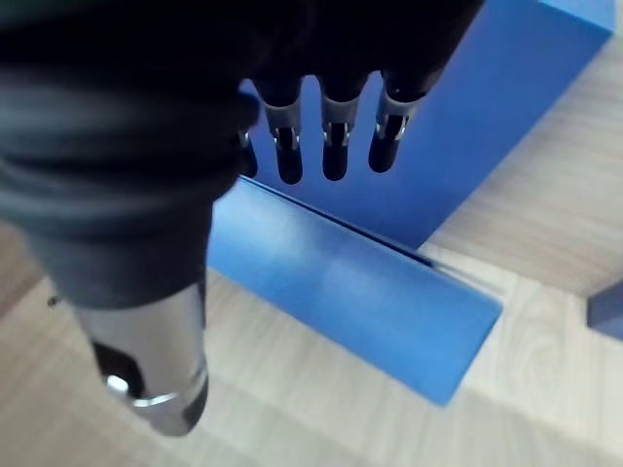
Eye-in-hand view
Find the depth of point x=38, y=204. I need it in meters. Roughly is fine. 0.03 meters
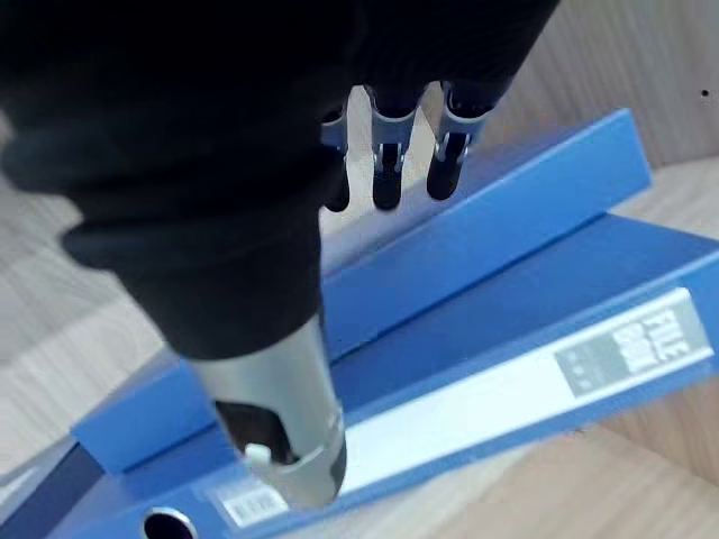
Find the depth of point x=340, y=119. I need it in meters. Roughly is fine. 0.14 meters
